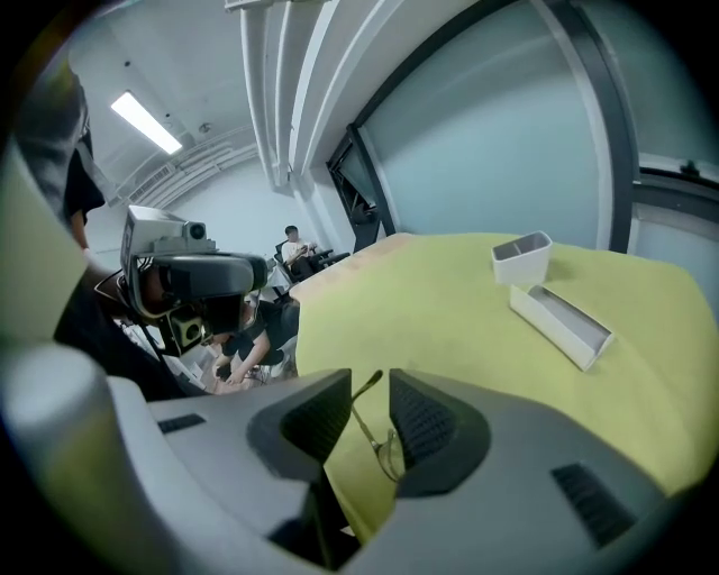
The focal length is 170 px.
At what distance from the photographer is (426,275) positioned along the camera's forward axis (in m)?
0.474

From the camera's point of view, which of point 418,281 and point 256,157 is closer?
point 418,281

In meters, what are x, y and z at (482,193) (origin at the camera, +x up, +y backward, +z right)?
(0.517, -0.776, 0.672)

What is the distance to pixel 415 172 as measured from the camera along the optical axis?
3.621ft

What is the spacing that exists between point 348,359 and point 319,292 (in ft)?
1.373

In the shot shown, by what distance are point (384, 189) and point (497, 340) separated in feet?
5.355

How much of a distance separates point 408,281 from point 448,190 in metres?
0.881

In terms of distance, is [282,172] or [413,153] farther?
[282,172]

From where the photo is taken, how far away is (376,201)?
1.549m

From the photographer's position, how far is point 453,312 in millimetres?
307

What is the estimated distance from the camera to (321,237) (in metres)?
2.790

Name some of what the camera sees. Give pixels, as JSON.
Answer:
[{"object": "glasses", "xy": [389, 447]}]

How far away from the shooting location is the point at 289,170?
7.228 ft

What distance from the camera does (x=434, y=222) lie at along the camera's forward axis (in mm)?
1229

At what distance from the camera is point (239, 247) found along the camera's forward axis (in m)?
2.529

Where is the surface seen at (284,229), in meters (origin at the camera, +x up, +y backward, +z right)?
(0.971, -2.745, -1.396)

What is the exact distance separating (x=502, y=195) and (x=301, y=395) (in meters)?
1.103

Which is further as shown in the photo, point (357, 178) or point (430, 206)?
point (357, 178)
